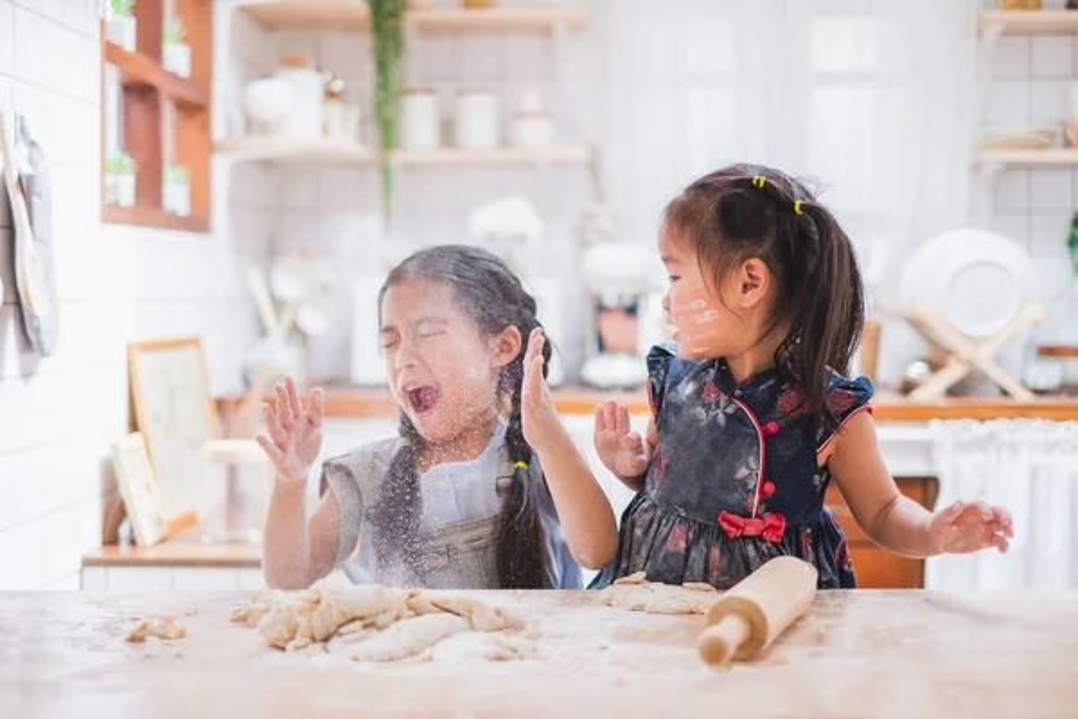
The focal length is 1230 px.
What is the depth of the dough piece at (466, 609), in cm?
79.7
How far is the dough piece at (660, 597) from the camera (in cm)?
84.0
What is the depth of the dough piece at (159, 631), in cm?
75.8
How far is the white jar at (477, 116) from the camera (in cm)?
243.8
